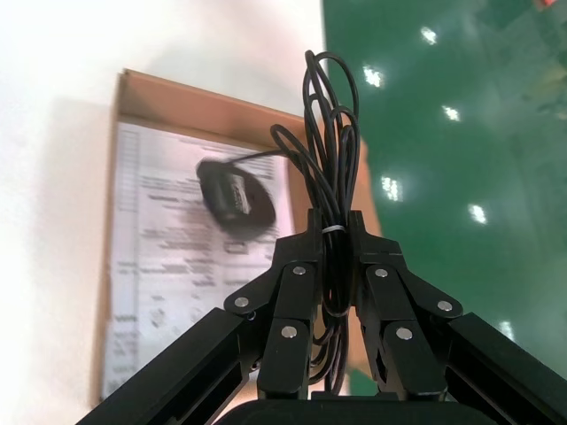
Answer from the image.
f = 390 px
Input: Which is nearer to us in this shot, the spot at (x=265, y=85) or the spot at (x=97, y=240)? Tell me briefly.
Output: The spot at (x=97, y=240) is nearer the lens.
Input: Looking at this photo, would you say the spot at (x=394, y=367) is nearer to the camera than the spot at (x=159, y=43)? Answer yes or no.
Output: Yes.
Input: Quick one: depth of the spot at (x=27, y=101)? No need to be exact. Tell me briefly.
Output: It's about 32 cm away.
Input: How far away does the spot at (x=517, y=375) sit from the point where this was shot? No need to be exact. Tell me briefly.
Output: Approximately 7 cm.
Input: What is the distance between the camera and the spot at (x=80, y=276)? No need to be exact. Tell me briefly.
Output: Around 29 cm.
Input: Please give distance of the spot at (x=159, y=43) from the spot at (x=394, y=367). No need to be exact. Tell me briefly.
Output: About 42 cm, straight-line.
